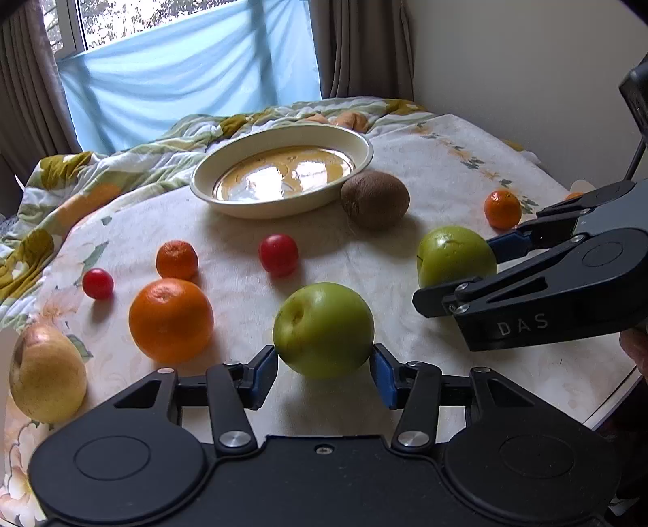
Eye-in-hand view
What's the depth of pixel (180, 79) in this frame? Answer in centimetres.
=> The range from the camera to pixel (180, 79) is 105.9 centimetres.
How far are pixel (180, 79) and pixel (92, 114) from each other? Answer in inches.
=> The distance separating pixel (180, 79) and pixel (92, 114) is roughly 19.3 inches.
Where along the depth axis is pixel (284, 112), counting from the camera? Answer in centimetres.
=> The estimated depth of pixel (284, 112) from the camera is 98.3 centimetres.
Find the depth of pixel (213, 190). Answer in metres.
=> The distance from the camera to pixel (213, 190) is 0.302 metres.
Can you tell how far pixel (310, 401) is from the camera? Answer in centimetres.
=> The z-distance from the camera to pixel (310, 401) is 15.4 centimetres.
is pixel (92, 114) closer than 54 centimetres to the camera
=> no
